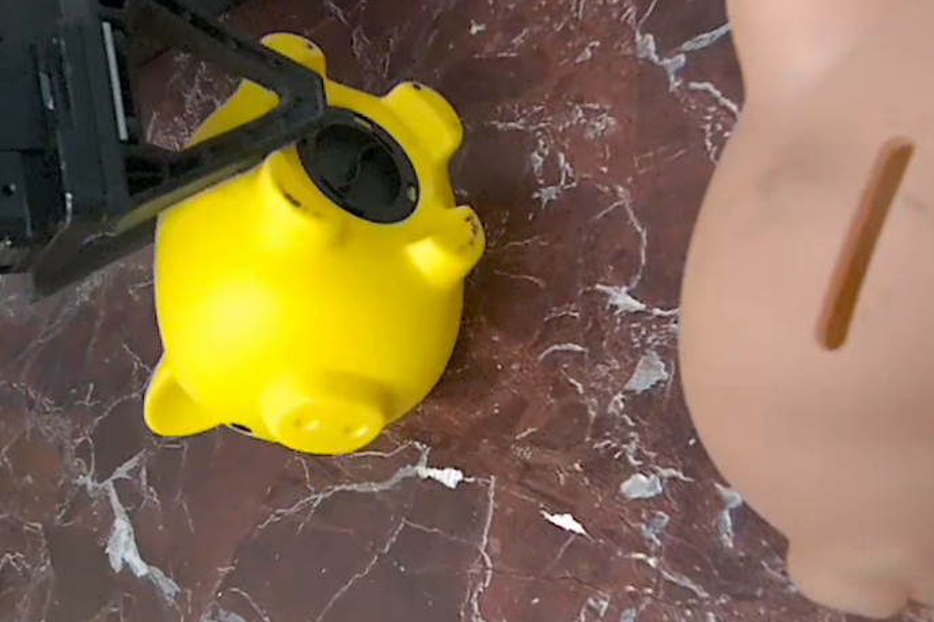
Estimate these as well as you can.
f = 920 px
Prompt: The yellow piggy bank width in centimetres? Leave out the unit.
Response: 10

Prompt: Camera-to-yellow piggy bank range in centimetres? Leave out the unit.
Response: 26

